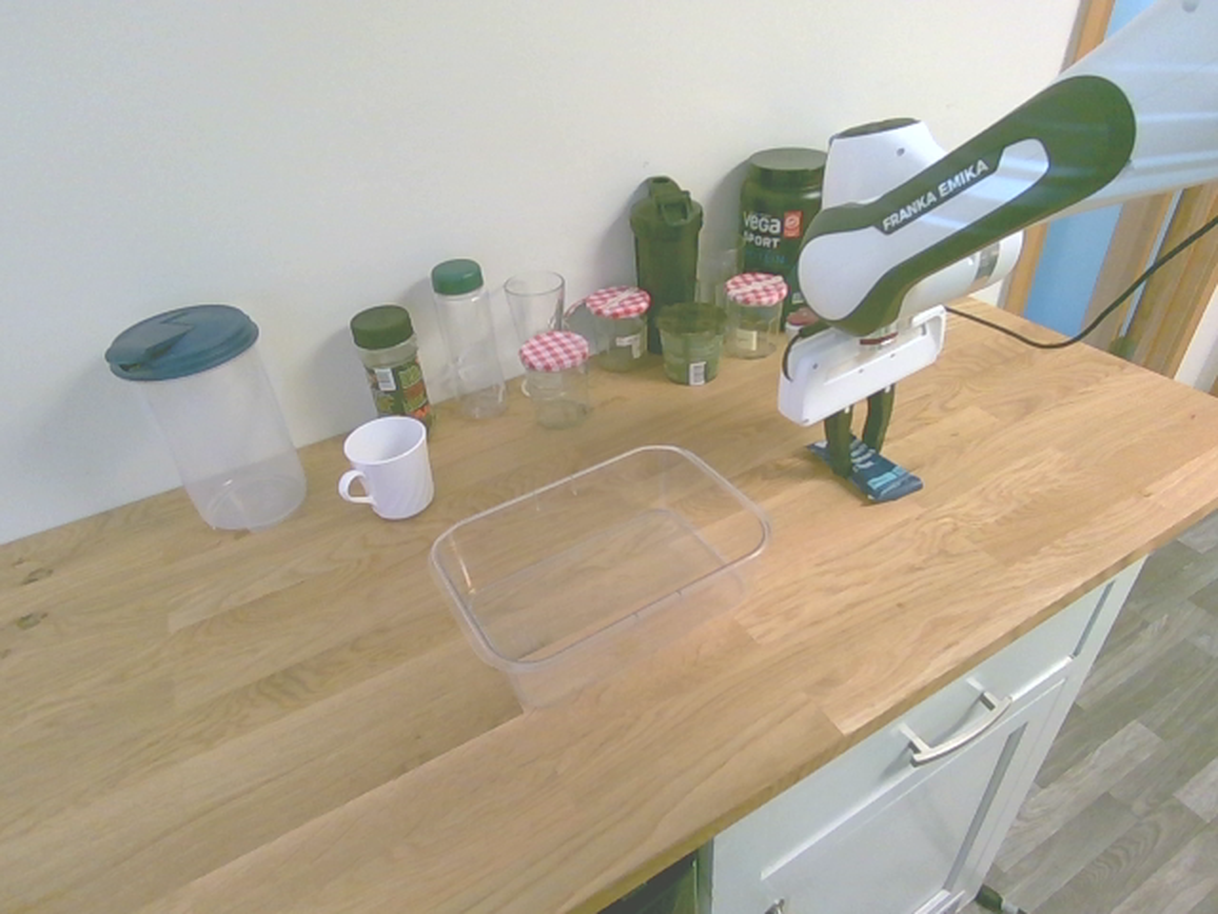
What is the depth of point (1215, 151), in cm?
37.0
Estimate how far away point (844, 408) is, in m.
0.741
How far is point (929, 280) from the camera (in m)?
0.538
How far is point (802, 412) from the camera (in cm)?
70.0
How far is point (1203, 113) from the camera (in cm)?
36.0
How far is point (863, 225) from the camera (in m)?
0.514
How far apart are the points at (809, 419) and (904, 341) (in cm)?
13.3
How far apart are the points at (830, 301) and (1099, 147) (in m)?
0.197
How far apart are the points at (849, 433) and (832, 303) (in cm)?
24.2
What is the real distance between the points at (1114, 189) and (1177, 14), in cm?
8.1
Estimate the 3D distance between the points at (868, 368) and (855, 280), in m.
0.212
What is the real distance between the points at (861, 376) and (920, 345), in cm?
8.2
